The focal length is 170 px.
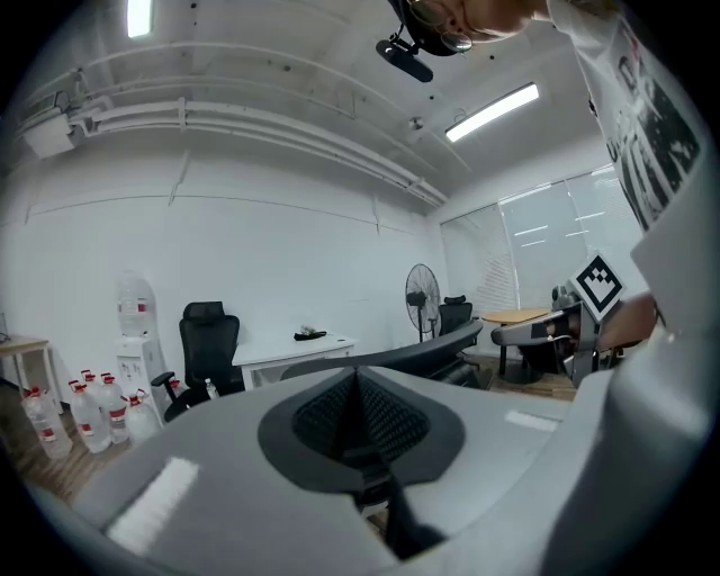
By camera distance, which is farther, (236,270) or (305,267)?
(305,267)

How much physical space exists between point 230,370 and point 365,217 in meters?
2.42

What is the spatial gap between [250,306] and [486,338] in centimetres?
331.6

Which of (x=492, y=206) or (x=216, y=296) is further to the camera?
(x=492, y=206)

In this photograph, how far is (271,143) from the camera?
1737mm

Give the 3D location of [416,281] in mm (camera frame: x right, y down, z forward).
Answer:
(707, -24, 1937)

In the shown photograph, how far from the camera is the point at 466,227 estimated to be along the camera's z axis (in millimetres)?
2717

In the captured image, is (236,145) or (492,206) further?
(492,206)

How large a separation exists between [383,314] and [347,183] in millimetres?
1989

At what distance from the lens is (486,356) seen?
7.448 feet

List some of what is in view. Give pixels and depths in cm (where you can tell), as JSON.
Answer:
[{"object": "backrest", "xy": [433, 349]}, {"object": "desk", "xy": [296, 349], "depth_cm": 118.6}]

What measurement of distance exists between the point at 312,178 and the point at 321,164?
336 mm

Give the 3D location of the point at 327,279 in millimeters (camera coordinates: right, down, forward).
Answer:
(-333, -49, 1918)

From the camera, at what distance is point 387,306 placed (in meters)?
2.37

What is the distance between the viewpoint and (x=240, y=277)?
4.646 feet

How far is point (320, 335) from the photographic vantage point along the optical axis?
157.5 centimetres

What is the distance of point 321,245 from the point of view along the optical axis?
193.8 centimetres

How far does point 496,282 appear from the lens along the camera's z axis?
7.621ft
